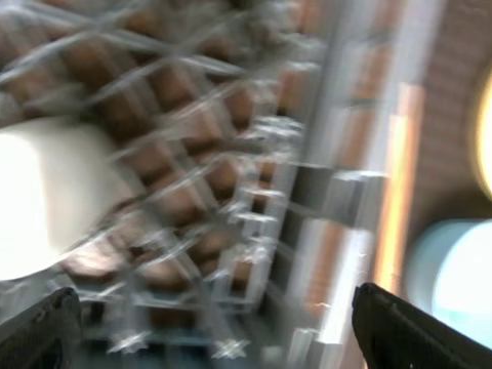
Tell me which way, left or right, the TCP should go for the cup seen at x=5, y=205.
That's left.
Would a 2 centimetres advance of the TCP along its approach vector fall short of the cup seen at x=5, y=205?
yes
